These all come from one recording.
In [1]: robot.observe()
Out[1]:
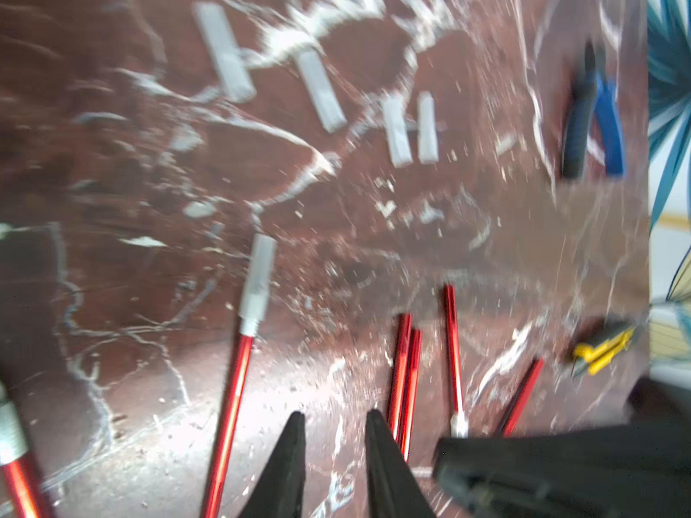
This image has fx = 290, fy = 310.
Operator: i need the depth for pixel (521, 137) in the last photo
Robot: 279 mm
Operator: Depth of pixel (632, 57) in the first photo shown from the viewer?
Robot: 412 mm
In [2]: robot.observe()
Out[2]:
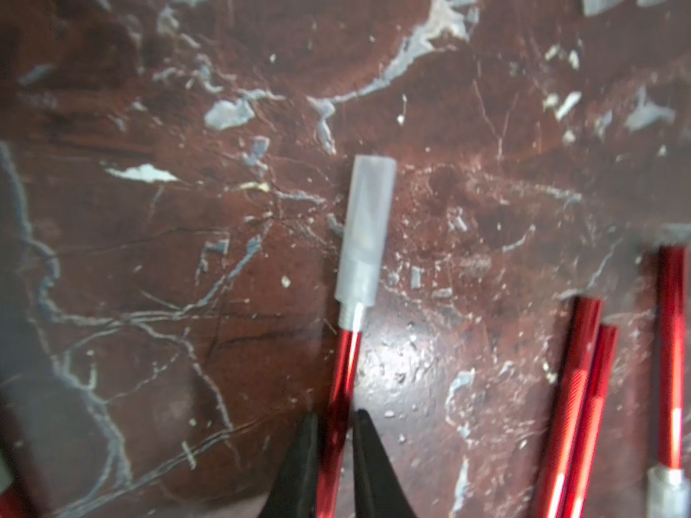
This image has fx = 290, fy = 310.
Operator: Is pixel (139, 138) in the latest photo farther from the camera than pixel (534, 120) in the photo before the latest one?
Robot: no
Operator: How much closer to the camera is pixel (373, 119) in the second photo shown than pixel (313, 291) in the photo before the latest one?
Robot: 81 mm
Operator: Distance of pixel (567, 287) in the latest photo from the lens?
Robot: 119 mm
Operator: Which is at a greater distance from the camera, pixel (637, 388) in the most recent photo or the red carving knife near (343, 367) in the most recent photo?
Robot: pixel (637, 388) in the most recent photo
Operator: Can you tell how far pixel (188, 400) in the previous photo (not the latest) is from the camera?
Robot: 138 mm
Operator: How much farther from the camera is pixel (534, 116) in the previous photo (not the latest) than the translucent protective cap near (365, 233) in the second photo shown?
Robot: 204 mm
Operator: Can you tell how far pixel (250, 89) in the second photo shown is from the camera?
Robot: 81 mm
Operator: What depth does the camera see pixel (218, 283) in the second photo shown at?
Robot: 84 mm
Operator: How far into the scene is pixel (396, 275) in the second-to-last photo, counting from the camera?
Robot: 204 mm
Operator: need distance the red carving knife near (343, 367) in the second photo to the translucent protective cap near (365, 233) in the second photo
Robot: 40 mm
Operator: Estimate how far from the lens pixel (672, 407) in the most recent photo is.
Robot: 133 mm
